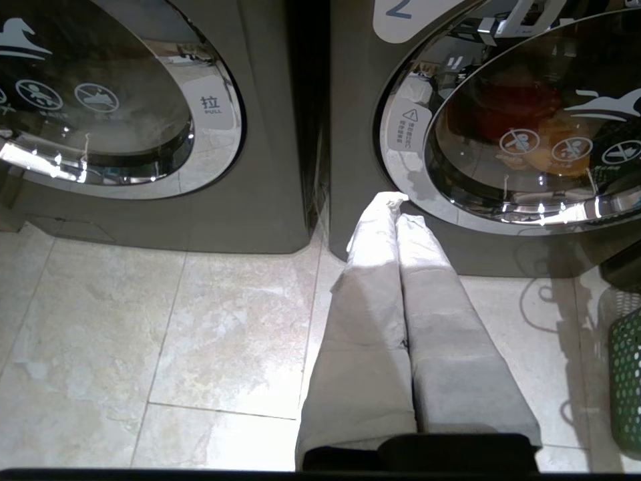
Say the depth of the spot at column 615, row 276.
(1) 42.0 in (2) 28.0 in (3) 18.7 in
(1)
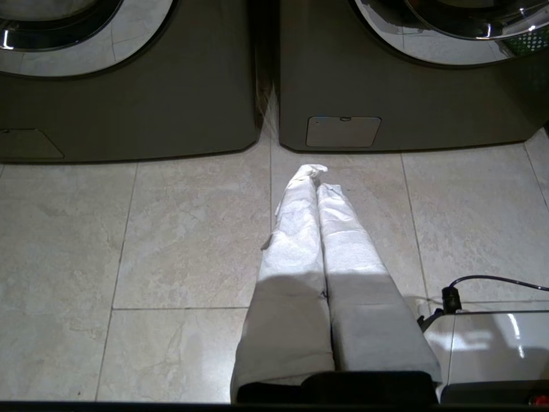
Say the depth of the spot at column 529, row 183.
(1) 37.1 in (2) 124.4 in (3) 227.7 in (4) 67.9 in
(1)
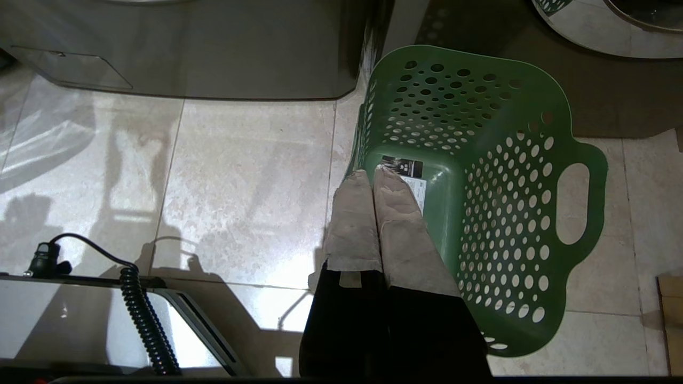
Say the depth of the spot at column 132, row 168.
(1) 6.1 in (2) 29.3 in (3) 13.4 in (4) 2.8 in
(2)
